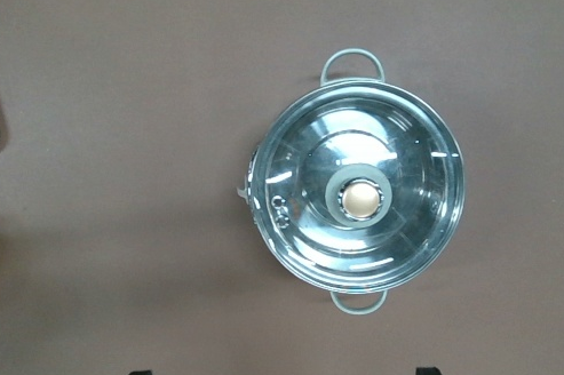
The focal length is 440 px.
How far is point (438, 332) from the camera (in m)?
0.666
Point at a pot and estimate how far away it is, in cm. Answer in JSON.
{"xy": [354, 190], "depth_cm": 45.4}
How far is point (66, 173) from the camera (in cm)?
62.7
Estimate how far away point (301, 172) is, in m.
0.570
